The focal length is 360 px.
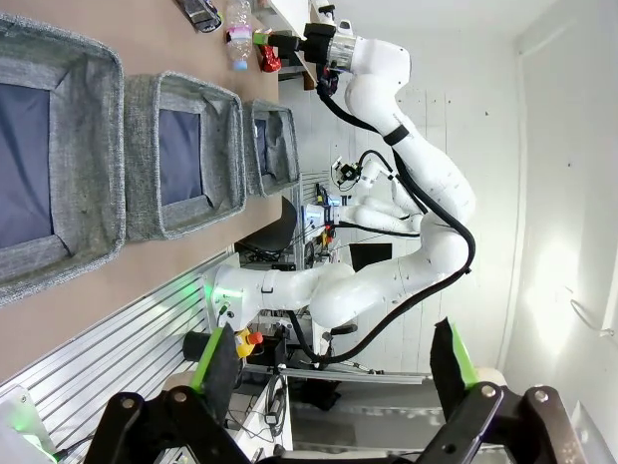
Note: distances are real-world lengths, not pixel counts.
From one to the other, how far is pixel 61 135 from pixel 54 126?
0.047 feet

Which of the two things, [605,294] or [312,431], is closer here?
[605,294]

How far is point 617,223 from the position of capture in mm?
1569

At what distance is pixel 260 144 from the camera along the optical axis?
0.95 m

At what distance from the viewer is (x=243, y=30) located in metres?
0.72

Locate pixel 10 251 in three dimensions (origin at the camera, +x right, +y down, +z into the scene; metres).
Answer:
(-0.295, 0.018, 0.268)

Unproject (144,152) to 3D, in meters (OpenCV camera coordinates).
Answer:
(-0.204, -0.099, 0.408)

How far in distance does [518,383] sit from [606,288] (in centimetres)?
158.2

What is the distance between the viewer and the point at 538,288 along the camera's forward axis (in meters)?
2.69

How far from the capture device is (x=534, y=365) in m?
2.54

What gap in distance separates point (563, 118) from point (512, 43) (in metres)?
1.27

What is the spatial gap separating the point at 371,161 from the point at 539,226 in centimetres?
192.6

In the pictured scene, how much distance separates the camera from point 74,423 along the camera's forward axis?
1.527ft

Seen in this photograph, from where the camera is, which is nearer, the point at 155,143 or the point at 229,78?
the point at 155,143

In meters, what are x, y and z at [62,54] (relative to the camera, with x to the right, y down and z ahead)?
(-0.257, -0.186, 0.280)

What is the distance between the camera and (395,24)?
308.3 centimetres

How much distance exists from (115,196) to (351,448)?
3.25 meters

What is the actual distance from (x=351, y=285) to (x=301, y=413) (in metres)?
3.24

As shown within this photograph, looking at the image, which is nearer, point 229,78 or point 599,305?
point 229,78

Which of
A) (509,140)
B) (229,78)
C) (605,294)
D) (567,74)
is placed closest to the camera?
(229,78)

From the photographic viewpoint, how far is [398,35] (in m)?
3.22

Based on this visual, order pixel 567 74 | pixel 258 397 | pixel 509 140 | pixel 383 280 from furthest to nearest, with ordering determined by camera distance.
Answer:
pixel 509 140 → pixel 567 74 → pixel 258 397 → pixel 383 280

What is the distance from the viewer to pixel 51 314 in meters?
0.33
